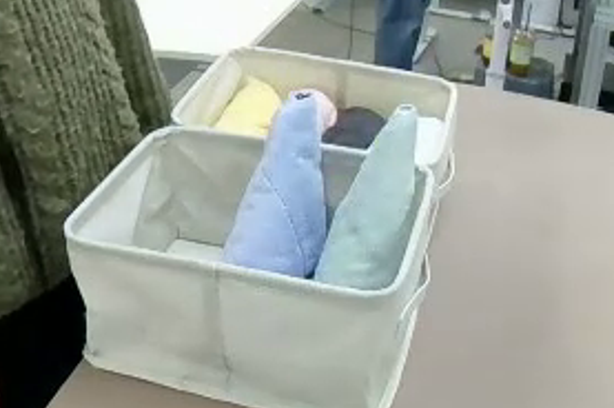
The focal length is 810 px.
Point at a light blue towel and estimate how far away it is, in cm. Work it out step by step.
Position in the image: (280, 225)
Edges: (255, 173), (324, 199)
Size in pixels = √((324 - 255)² + (199 - 173)²) = 74 px
Physical size ≈ 6.4 cm
Depth = focal length · physical size / size in pixels = 810 · 6.4 / 74 = 70.1 cm
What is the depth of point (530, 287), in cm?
79.6
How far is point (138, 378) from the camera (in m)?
0.710
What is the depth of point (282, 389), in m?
0.656
